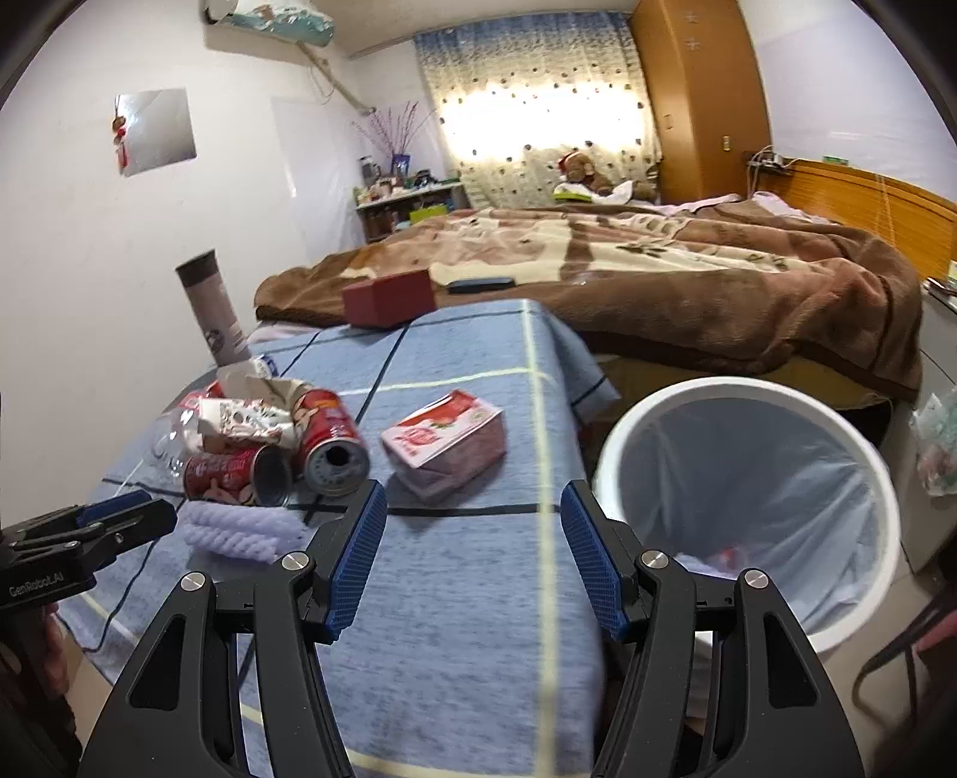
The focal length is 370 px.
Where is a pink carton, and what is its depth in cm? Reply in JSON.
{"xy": [440, 447], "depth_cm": 22.0}
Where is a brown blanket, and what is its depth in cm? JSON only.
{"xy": [735, 287], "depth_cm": 53.4}
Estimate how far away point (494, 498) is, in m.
0.223
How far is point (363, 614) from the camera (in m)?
0.167
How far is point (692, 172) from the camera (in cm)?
146.6
